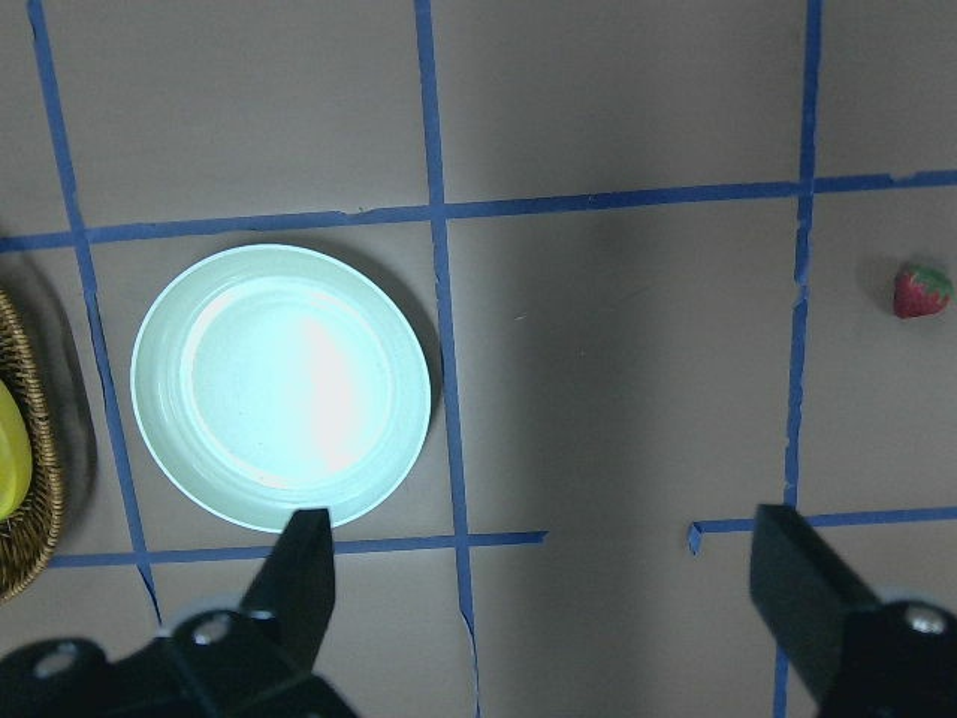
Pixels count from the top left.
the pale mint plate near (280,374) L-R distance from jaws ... 16.1 centimeters to the left
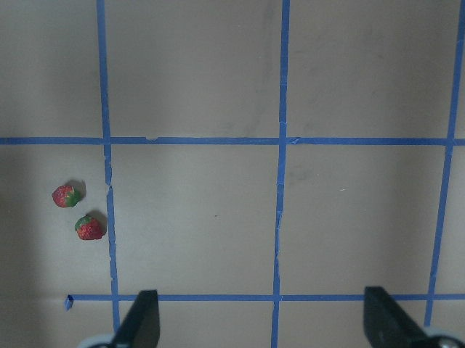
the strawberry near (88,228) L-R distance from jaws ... 21.4 centimeters to the left
